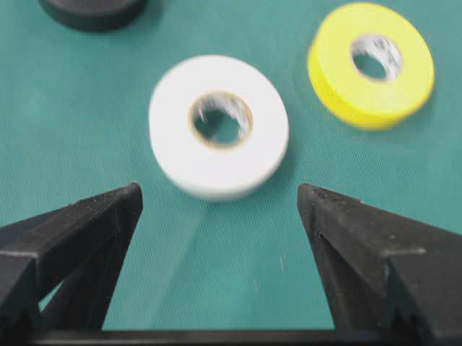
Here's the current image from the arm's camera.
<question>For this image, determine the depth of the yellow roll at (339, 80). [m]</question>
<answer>0.280 m</answer>
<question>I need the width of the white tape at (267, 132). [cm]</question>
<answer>7.7 cm</answer>
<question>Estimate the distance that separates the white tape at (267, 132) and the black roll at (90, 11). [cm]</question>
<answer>12.3 cm</answer>
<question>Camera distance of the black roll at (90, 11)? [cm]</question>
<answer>26.8 cm</answer>
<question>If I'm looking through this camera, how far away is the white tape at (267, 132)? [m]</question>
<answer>0.260 m</answer>
